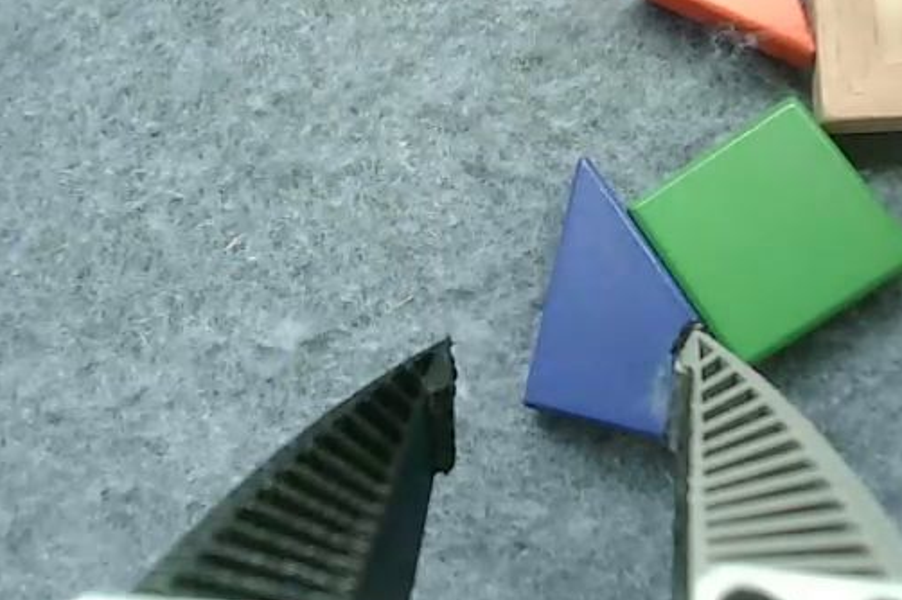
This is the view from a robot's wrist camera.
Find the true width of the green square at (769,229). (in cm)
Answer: 3.4 centimeters
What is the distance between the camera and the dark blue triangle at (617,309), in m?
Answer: 0.141 meters
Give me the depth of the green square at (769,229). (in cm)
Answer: 13.7 centimeters
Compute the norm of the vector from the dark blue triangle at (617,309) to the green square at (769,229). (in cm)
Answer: 2.9 centimeters
